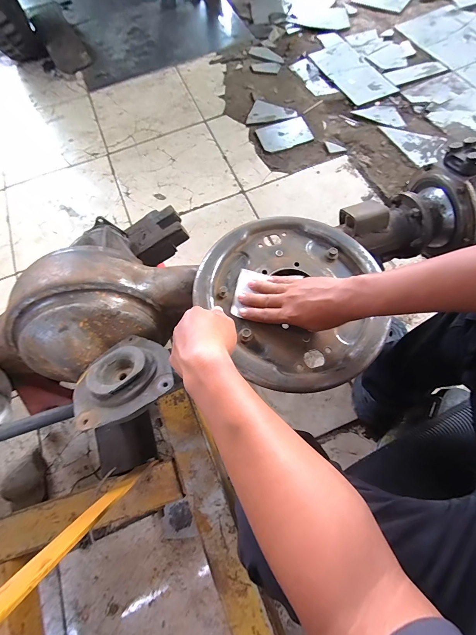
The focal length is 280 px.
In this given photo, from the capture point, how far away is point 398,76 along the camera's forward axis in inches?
44.70

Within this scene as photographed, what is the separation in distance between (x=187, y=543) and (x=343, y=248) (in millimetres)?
704

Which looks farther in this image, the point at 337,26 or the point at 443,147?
the point at 337,26

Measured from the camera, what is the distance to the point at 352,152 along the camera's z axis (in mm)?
1016

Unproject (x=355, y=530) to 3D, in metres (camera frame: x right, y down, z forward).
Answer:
(0.084, 0.153, 0.205)

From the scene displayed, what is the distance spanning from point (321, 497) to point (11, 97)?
1.82 metres

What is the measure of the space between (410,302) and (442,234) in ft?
1.06

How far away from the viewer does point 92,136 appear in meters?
1.13

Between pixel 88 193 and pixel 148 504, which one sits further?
pixel 88 193

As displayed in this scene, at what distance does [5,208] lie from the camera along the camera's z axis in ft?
3.29

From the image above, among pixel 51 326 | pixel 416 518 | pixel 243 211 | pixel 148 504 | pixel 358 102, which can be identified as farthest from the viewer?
pixel 358 102

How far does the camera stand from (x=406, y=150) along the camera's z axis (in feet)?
3.27

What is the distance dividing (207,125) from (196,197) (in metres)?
0.34

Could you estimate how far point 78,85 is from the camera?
1.23m

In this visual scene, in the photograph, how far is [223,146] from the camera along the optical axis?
1065mm

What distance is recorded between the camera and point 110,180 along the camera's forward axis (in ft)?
3.39

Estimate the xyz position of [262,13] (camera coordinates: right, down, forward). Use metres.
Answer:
(0.112, -1.401, 1.315)

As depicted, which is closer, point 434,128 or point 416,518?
point 416,518

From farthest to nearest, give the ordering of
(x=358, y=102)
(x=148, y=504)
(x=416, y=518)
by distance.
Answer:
1. (x=358, y=102)
2. (x=148, y=504)
3. (x=416, y=518)

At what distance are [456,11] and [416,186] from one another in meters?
1.37

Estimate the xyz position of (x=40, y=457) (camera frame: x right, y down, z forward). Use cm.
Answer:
(-49.2, 34.9, 70.8)

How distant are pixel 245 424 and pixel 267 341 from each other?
0.20 metres

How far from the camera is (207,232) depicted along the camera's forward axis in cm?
93.9
